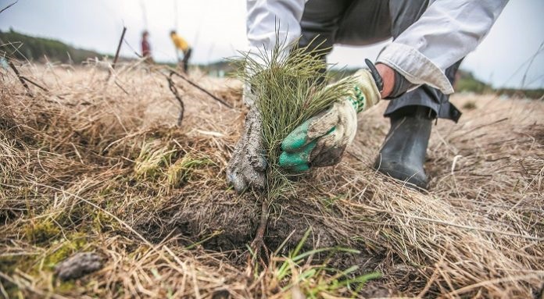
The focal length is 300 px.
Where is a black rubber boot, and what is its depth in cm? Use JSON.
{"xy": [406, 146], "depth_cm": 71.5}
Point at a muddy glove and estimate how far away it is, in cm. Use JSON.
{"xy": [248, 152], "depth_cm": 48.5}
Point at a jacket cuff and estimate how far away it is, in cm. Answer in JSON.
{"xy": [414, 66], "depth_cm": 57.2}
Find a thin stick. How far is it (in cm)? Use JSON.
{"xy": [201, 88], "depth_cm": 77.6}
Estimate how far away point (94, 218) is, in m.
0.445
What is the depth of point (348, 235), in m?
0.465
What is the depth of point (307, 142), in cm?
47.6
